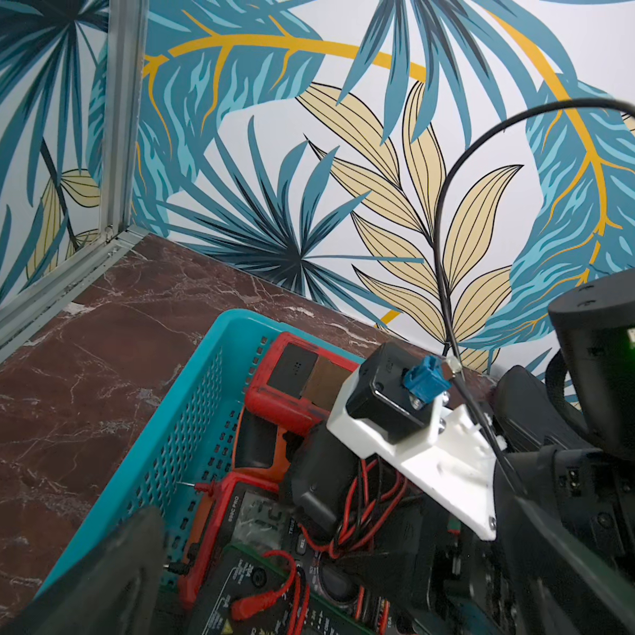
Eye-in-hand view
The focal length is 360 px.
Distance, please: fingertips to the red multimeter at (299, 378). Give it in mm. It measures 238 mm.
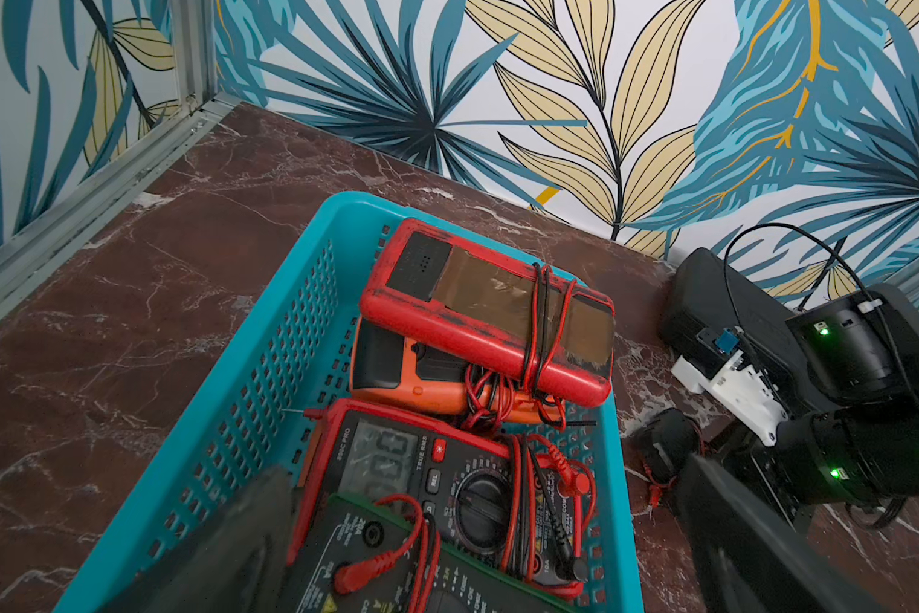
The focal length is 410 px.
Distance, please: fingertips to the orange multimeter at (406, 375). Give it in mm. It measures 210 mm.
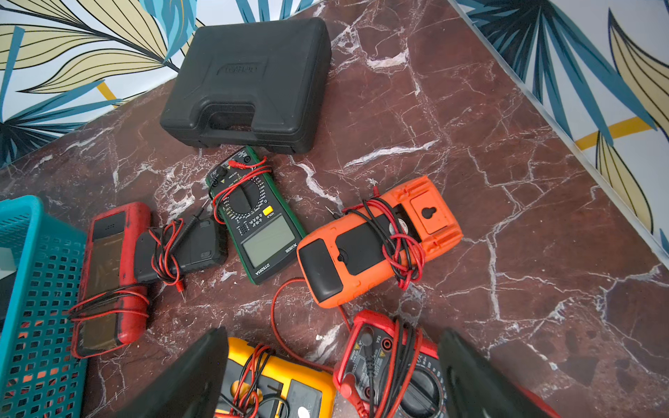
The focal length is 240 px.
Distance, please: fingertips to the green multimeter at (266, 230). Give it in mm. It measures 224 mm.
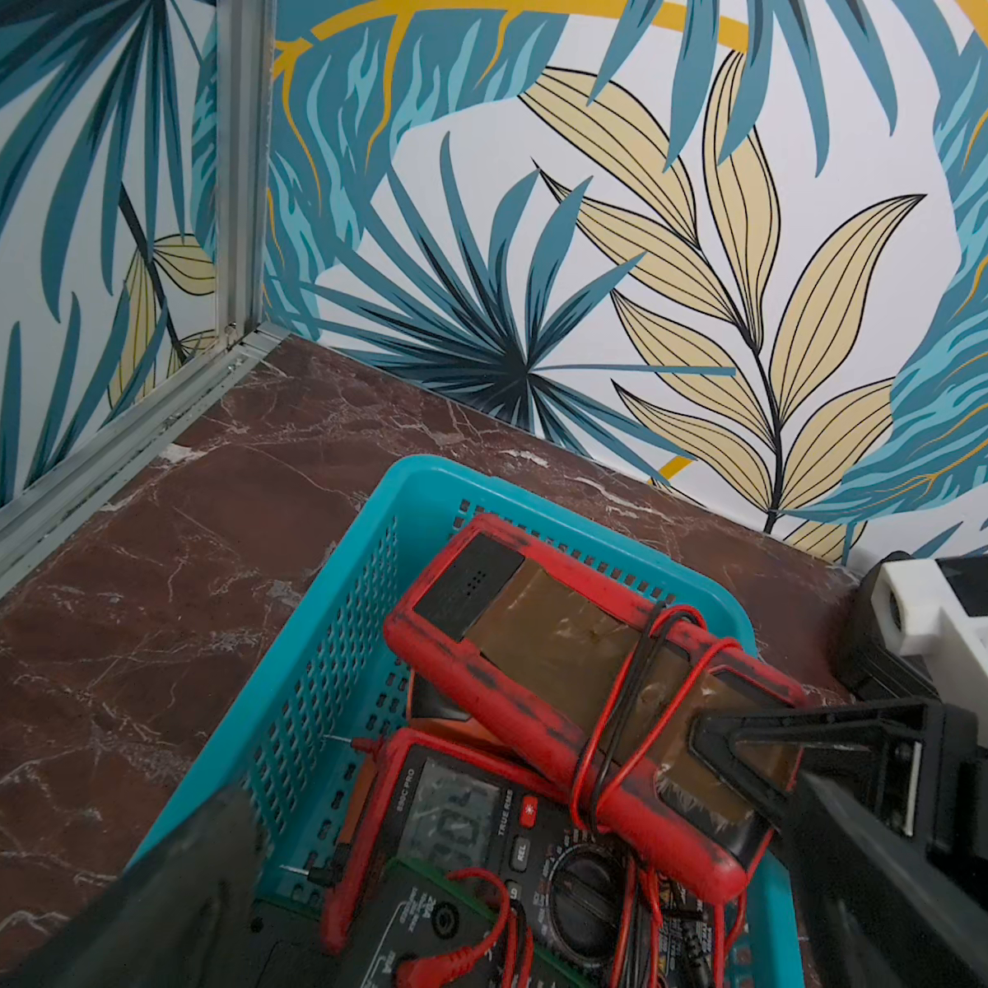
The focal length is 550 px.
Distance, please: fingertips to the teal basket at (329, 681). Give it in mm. It measures 236 mm.
